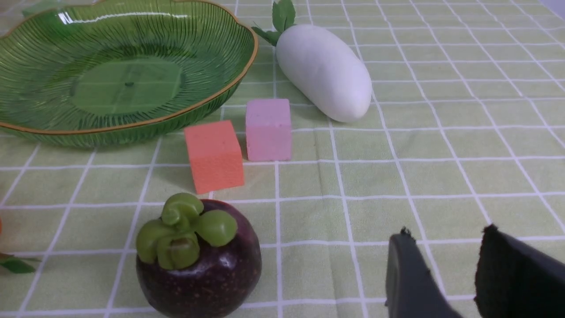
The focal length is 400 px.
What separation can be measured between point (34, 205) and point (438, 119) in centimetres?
32.4

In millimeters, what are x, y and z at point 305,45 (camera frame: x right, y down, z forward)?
(12, -105, 347)

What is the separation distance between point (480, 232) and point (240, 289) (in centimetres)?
16.6

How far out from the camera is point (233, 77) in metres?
0.370

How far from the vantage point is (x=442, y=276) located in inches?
9.59

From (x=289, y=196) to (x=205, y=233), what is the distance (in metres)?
0.104

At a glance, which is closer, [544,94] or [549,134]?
[549,134]

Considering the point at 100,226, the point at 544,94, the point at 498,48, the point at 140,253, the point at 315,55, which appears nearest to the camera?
the point at 140,253

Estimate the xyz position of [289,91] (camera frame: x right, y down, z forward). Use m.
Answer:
(-0.002, -0.072, 0.385)

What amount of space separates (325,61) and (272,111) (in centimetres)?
6.7

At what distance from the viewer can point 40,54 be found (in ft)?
1.298

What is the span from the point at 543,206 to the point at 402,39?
256 mm

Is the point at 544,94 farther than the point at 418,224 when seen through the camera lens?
Yes

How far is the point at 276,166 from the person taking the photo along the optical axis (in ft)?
1.016

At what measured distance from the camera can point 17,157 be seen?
1.031 ft

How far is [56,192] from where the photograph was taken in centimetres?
28.9

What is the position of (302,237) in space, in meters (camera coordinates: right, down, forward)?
(0.007, 0.047, 0.262)

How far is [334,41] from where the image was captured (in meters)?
0.346

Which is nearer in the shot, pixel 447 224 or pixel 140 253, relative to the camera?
pixel 140 253

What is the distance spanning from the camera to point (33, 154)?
317 millimetres

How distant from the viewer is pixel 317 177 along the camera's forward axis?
0.302 m

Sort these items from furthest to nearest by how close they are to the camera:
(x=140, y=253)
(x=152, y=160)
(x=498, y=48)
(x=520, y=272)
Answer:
(x=498, y=48), (x=152, y=160), (x=140, y=253), (x=520, y=272)

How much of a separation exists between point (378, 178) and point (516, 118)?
0.503ft
